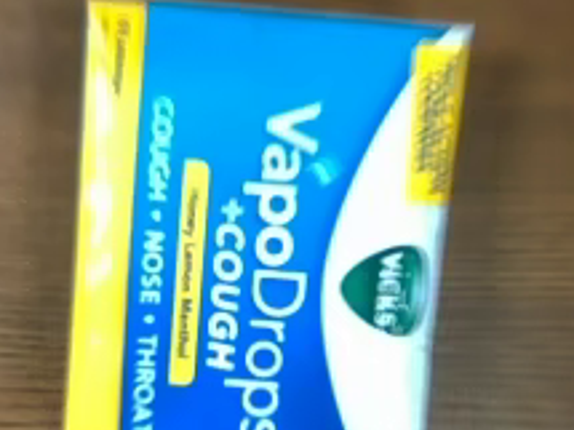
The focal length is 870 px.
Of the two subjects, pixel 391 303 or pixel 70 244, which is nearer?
pixel 391 303

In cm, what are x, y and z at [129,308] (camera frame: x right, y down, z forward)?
(-3.4, 2.0, 18.4)

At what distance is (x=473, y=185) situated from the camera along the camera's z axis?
225mm

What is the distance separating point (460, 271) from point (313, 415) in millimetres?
60

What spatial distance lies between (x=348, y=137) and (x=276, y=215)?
0.02 m

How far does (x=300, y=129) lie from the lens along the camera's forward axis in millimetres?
187

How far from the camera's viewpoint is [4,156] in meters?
0.21

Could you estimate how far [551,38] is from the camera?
0.23m

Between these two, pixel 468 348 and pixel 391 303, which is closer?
pixel 391 303

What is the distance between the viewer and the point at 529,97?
22.6cm

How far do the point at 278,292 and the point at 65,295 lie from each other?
6.0 centimetres

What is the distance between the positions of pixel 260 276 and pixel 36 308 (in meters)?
0.06

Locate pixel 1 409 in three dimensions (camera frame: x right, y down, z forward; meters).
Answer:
(-0.073, 0.049, 0.213)

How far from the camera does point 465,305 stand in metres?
0.23

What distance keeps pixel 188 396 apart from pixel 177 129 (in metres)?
0.06

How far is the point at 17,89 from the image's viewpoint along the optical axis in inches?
8.28

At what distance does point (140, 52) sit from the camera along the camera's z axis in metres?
0.18

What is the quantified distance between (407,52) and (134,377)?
0.301 feet

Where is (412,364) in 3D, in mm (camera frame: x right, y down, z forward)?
(27, 33, 192)

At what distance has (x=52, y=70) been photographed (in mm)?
211
